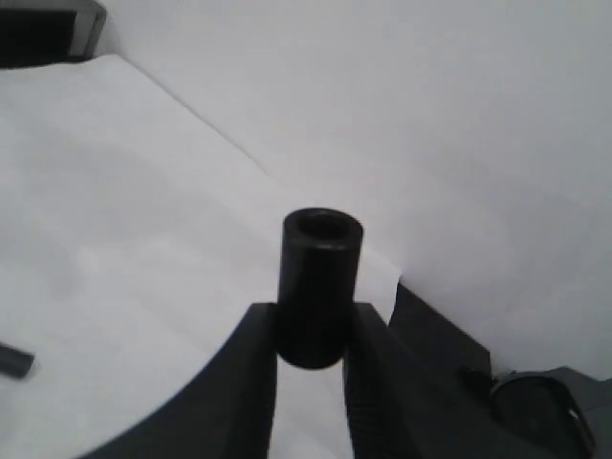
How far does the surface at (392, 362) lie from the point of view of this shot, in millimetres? It's 86 mm away.
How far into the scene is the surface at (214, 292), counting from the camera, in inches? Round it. Estimated at 19 in.
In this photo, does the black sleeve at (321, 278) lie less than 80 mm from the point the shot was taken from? no
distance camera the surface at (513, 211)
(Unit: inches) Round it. I'd estimate 22 in.
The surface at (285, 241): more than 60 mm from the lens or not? yes
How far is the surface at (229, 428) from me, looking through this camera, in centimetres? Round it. The surface at (229, 428) sits about 7 cm away.
